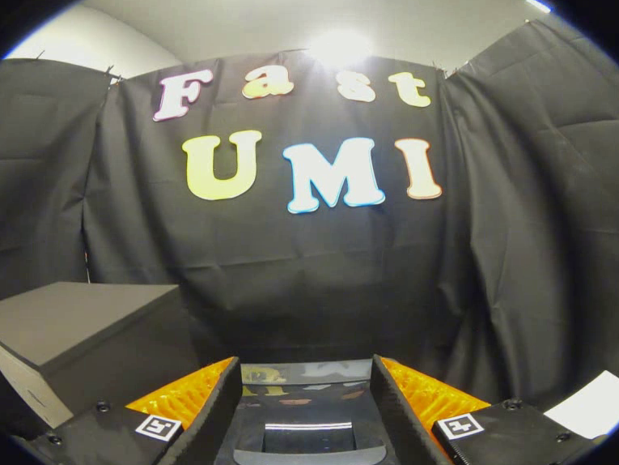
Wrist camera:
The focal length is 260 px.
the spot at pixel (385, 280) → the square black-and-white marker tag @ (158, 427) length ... 98 cm
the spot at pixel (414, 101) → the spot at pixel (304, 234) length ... 90 cm
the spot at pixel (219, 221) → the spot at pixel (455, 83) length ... 140 cm
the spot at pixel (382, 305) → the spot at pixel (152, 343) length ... 85 cm
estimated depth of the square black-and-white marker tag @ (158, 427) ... 5 cm
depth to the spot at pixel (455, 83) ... 102 cm
